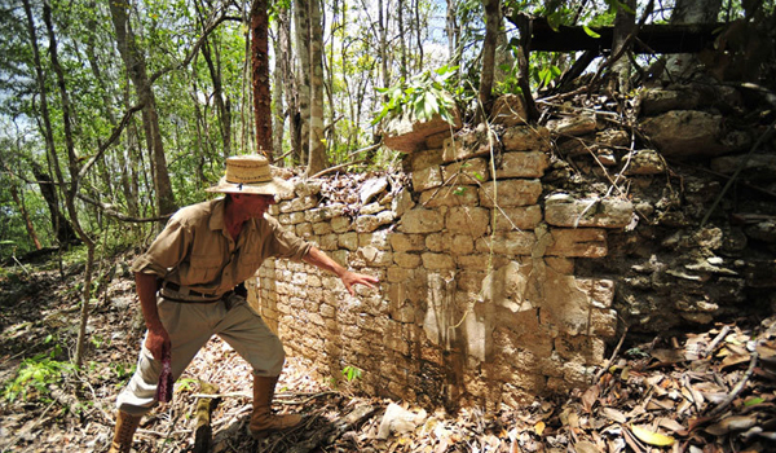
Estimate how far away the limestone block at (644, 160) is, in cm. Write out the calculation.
Edge pixels: (623, 162), (663, 158)
True span ≈ 24.5 cm
Span in pixels = √((663 − 623)² + (162 − 158)²) = 40 px
Focal length ≈ 320 px
Depth = focal length × true span ÷ span in pixels = 320 × 24.5 ÷ 40 = 196.0 cm
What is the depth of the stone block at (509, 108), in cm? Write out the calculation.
Edge pixels: (490, 114), (526, 114)
True span ≈ 24.3 cm
Span in pixels = 526 − 490 = 36 px
Depth = focal length × true span ÷ span in pixels = 320 × 24.3 ÷ 36 = 216.0 cm
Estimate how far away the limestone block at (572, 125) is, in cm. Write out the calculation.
Edge pixels: (548, 132), (597, 120)
True span ≈ 32.3 cm
Span in pixels = √((597 − 548)² + (132 − 120)²) = 50 px
Depth = focal length × true span ÷ span in pixels = 320 × 32.3 ÷ 50 = 206.7 cm
